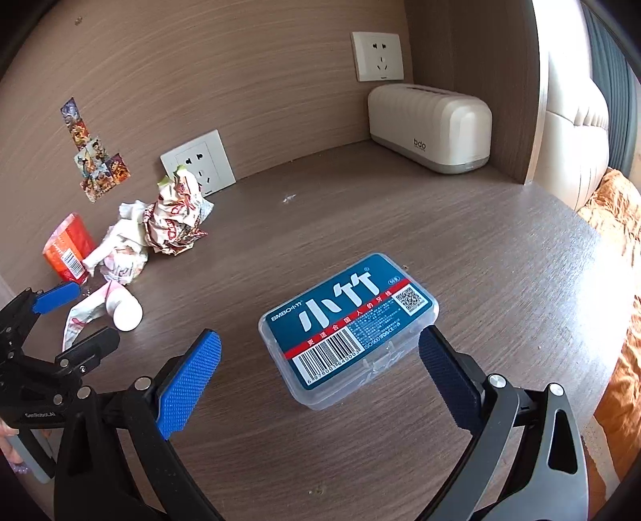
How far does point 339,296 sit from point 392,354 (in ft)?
0.13

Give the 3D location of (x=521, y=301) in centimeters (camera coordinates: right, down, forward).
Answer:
(14.2, 2.6, 12.9)

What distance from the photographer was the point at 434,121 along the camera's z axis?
0.705 feet

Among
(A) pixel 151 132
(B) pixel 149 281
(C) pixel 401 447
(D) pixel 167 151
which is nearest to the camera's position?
(C) pixel 401 447

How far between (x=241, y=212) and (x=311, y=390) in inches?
8.54

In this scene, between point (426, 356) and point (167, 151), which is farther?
point (167, 151)

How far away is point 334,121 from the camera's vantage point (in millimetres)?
322

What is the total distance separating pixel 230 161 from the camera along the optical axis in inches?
11.97

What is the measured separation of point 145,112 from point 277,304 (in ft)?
0.96

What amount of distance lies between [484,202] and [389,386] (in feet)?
0.68

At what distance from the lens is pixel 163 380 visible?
0.223 ft

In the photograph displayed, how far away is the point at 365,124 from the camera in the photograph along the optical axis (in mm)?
340

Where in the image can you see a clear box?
(348,328)

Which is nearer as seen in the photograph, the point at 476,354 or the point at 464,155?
the point at 476,354

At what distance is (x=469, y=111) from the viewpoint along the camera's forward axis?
0.639 ft

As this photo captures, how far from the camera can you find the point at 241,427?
0.11m

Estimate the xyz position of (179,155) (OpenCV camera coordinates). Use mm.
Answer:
(-182, -141, 260)

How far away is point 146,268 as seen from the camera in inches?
8.89
